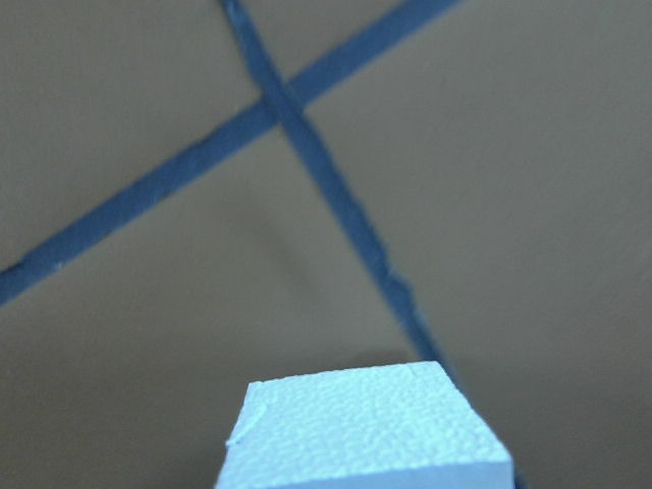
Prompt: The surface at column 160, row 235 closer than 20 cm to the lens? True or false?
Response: true

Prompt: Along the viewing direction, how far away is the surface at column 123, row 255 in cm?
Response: 15.5 cm

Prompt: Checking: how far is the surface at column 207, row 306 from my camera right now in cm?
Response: 15.7 cm

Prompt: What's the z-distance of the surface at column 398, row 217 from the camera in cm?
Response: 15.6 cm

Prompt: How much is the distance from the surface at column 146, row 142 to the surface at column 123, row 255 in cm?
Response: 3.7 cm

